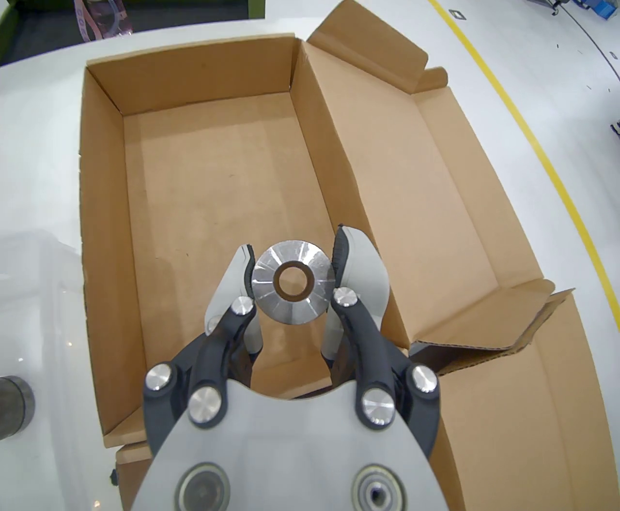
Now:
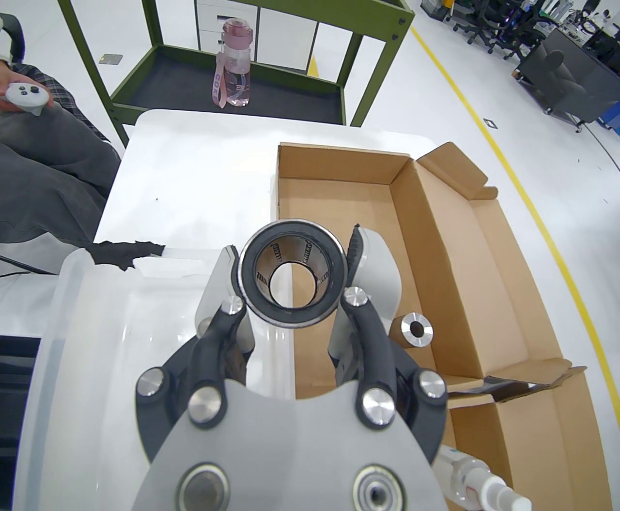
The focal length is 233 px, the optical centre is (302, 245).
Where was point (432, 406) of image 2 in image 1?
on the gripper
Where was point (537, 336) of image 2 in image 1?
[507, 256]
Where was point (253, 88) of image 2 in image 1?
[133, 14]
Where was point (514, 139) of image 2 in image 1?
[486, 29]
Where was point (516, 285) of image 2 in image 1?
[478, 196]
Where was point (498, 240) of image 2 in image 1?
[452, 142]
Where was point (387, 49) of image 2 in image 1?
out of view
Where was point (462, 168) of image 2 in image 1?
[385, 44]
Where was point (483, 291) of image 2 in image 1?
[419, 215]
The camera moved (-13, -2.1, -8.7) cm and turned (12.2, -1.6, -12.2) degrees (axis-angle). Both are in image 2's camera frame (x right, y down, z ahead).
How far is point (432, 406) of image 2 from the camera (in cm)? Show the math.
Same point in image 1: it moves with the camera, so can't triangulate
Depth by eye ≈ 6.3 cm
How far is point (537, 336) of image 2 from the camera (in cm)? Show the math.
Same point in image 1: (507, 256)
Lens distortion: too large to triangulate
Depth by eye ≈ 35.0 cm
